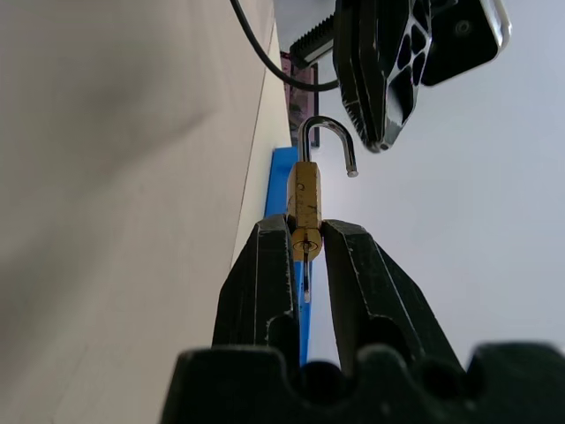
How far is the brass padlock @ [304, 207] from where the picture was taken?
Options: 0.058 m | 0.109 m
0.109 m

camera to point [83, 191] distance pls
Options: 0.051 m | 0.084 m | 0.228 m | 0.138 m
0.138 m

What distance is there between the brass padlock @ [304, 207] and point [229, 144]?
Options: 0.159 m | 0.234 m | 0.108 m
0.234 m

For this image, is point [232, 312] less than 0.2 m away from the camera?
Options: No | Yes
Yes

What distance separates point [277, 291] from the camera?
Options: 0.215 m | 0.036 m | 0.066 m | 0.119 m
0.066 m

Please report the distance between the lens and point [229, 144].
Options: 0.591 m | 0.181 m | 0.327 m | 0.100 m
0.327 m

